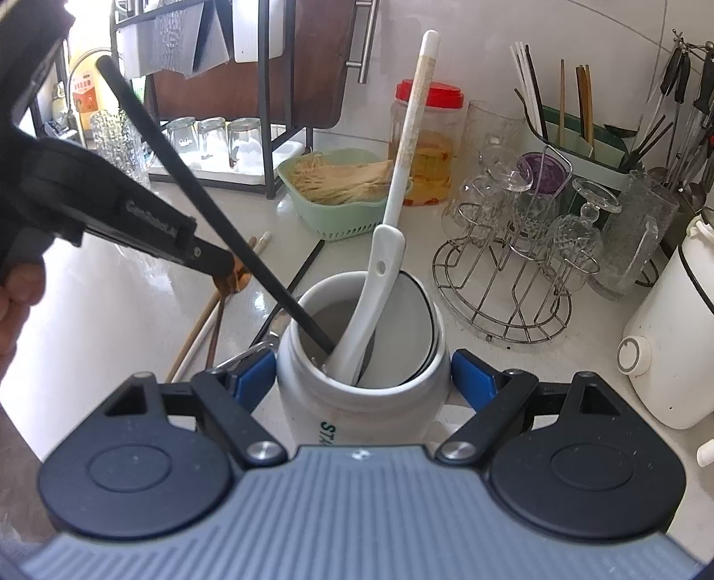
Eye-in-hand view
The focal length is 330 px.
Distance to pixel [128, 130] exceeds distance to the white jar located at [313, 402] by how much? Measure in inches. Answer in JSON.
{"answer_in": 10.5}
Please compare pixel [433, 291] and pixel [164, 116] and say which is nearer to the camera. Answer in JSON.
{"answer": "pixel [433, 291]"}
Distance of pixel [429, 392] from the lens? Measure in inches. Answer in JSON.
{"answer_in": 4.6}
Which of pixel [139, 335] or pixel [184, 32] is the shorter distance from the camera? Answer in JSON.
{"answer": "pixel [139, 335]"}
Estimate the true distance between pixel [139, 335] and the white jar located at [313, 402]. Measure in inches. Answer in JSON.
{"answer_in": 9.7}
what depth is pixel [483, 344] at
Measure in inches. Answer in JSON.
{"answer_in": 11.4}
